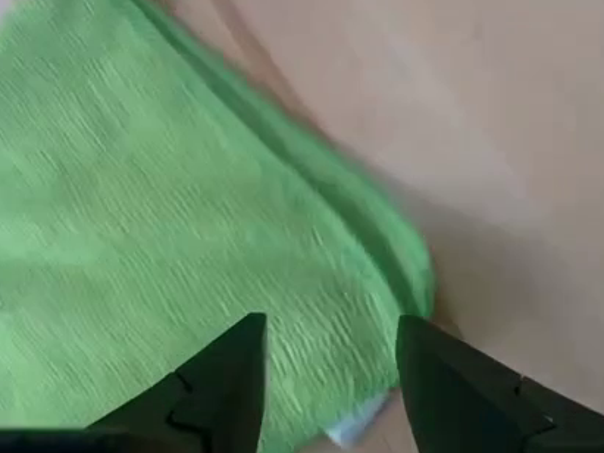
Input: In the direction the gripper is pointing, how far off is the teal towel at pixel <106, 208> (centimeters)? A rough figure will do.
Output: ~6 centimeters
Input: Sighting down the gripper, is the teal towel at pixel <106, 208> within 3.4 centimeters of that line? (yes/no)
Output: no
